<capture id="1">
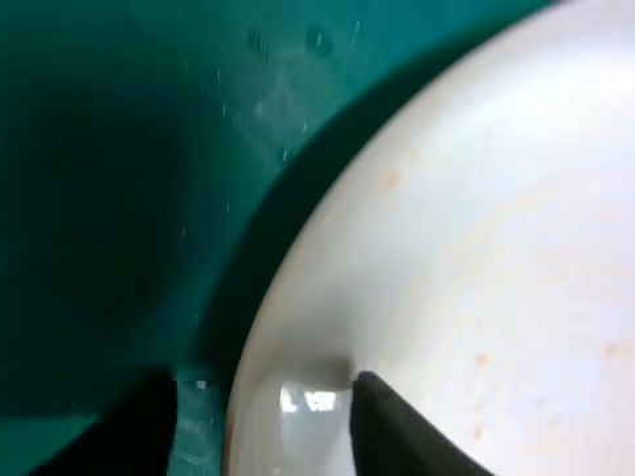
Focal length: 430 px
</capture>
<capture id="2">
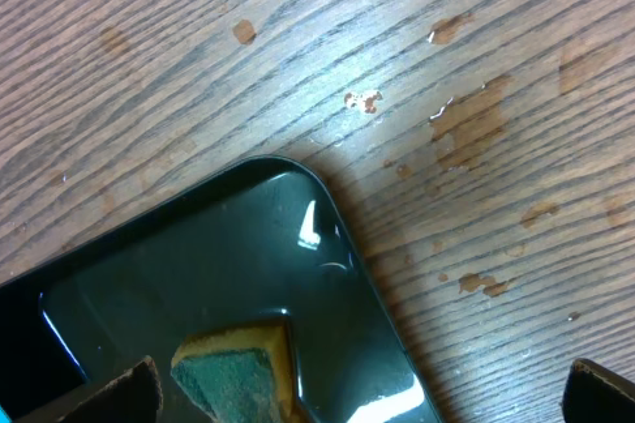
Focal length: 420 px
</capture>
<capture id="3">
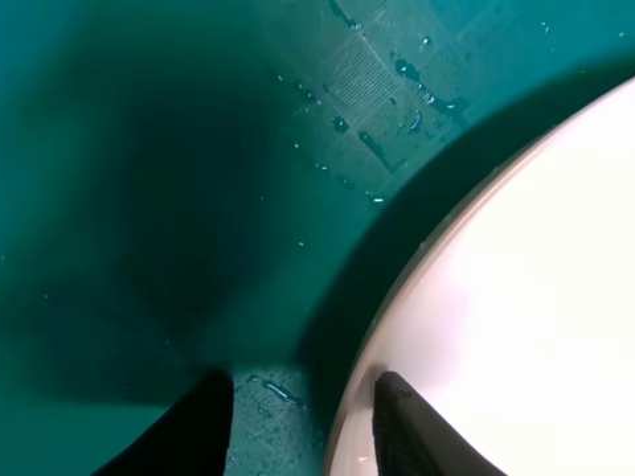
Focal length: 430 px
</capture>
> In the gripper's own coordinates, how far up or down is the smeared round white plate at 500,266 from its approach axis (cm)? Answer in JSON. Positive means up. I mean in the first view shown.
{"up_cm": 2.2}
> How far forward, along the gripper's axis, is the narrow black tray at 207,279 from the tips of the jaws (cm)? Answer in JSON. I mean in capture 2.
{"estimate_cm": 11.2}
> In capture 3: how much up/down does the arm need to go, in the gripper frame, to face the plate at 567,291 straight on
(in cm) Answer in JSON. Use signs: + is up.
{"up_cm": 1.9}
